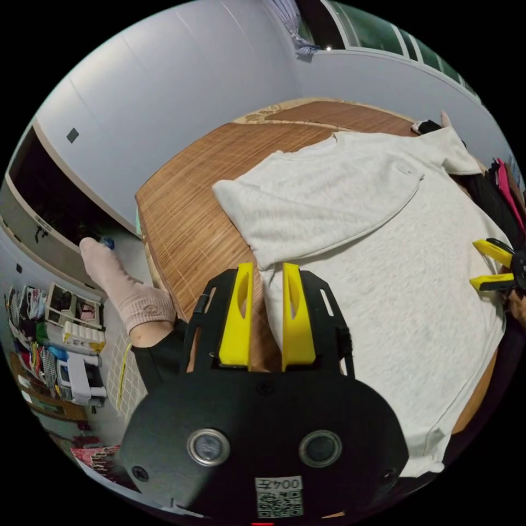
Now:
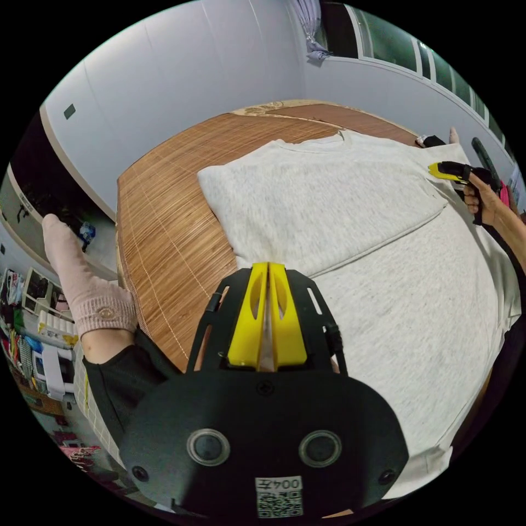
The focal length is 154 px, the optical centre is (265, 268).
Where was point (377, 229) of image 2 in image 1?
[362, 224]
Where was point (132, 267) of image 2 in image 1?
[167, 271]
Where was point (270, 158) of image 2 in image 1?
[272, 170]
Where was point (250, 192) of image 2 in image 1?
[257, 205]
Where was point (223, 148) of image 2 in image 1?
[231, 161]
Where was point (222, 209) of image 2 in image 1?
[238, 218]
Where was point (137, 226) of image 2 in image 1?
[166, 238]
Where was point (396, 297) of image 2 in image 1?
[379, 278]
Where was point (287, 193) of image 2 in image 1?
[287, 202]
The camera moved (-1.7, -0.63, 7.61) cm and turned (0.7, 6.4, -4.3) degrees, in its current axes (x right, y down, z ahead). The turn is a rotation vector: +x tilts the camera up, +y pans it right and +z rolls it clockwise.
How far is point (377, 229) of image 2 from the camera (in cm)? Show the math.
Match in image 1: (362, 224)
Lens distortion: too large to triangulate
Depth by eye ≈ 21.1 cm
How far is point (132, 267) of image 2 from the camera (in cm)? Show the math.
Match in image 1: (167, 271)
Lens distortion: too large to triangulate
Depth by eye ≈ 25.8 cm
